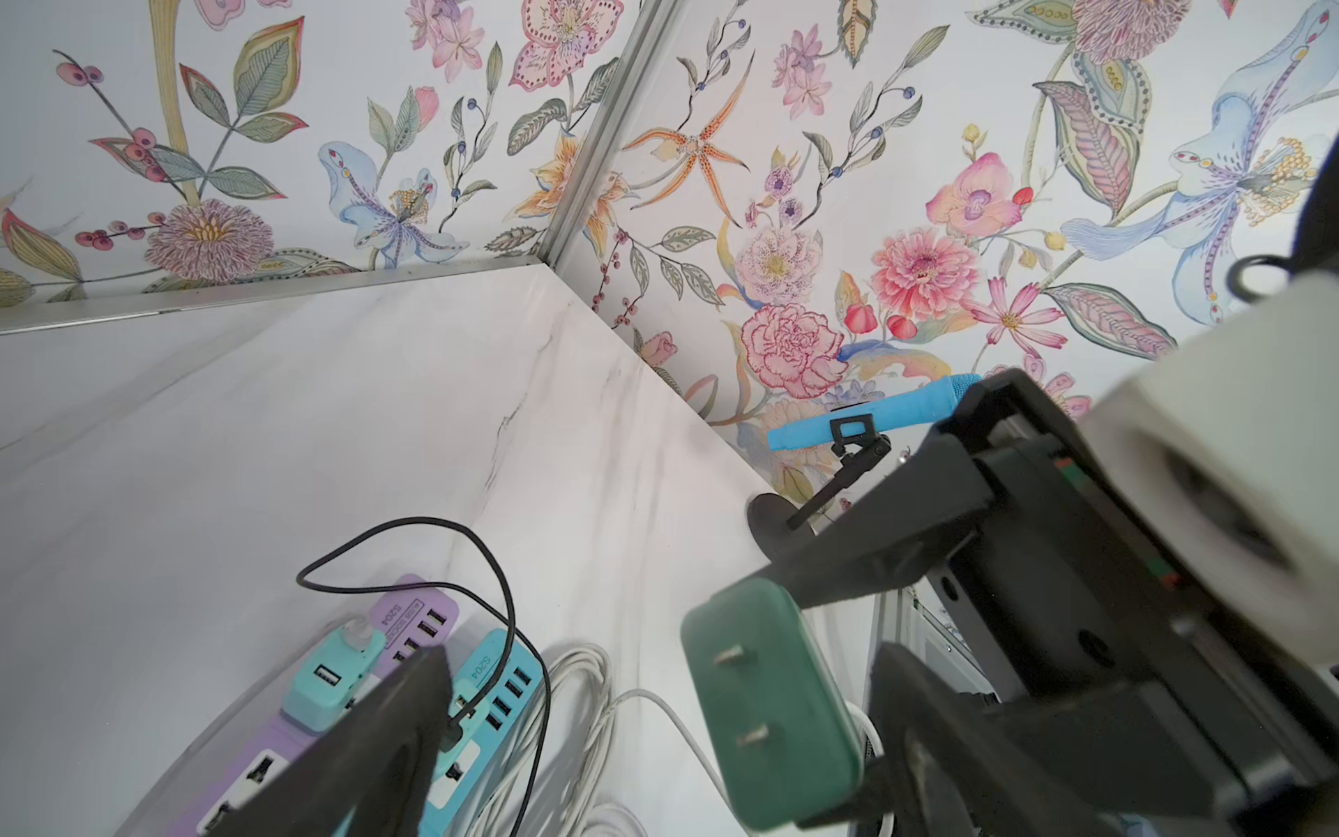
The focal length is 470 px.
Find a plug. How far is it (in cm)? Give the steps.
Position in the image: (767, 702)
Opposite edges: (706, 722), (834, 682)
Size in pixels = √((834 - 706)² + (722 - 682)²) = 134 px
Real size ≈ 2.6 cm
Depth = focal length · real size / size in pixels = 470 · 2.6 / 134 = 9.1 cm
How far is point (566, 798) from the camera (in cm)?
31.4
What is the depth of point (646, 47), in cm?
66.0
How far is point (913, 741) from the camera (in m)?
0.082
